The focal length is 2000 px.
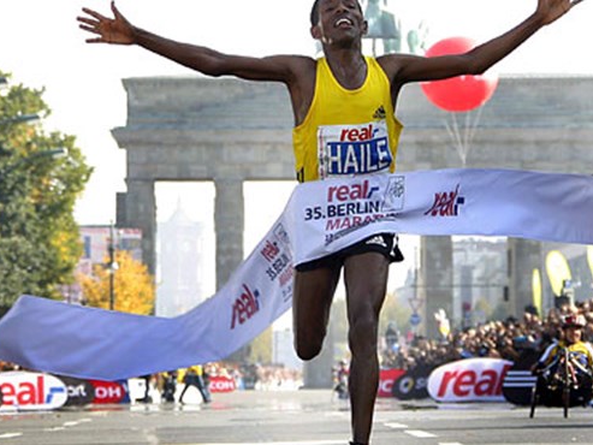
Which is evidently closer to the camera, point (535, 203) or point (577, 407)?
point (535, 203)

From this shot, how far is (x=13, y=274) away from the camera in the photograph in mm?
62931

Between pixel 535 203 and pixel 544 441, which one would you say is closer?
pixel 535 203

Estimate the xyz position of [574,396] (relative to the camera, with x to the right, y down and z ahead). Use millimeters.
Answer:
(3606, 2256, 25997)

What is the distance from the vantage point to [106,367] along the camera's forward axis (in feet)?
35.4

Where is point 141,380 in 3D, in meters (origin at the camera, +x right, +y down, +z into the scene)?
(-3.91, 3.99, 50.40)

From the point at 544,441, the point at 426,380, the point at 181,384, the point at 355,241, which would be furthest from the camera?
the point at 181,384

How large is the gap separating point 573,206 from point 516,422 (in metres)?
9.60

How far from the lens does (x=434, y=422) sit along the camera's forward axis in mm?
18657

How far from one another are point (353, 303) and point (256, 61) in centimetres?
125

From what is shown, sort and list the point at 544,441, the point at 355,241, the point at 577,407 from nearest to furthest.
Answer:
the point at 355,241 < the point at 544,441 < the point at 577,407

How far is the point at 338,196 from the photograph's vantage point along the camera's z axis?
30.2 ft

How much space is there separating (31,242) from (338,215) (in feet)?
182

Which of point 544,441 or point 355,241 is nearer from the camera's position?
point 355,241

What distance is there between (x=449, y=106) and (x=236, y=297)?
1886 centimetres

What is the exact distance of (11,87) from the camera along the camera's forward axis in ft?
222

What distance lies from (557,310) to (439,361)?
1673 centimetres

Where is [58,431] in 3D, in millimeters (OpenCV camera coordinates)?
(-2197, 1926, 18429)

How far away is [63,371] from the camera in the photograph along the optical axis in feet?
35.7

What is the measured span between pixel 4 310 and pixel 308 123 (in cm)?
5449

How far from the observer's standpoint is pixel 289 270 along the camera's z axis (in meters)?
10.1

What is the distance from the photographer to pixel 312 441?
13.9 metres

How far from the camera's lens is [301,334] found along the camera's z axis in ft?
30.9
